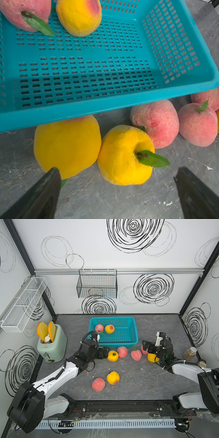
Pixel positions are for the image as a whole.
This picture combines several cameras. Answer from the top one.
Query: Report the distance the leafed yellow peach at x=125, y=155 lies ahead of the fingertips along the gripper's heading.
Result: ~2.3 inches.
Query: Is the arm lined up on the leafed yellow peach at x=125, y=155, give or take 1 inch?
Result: No.
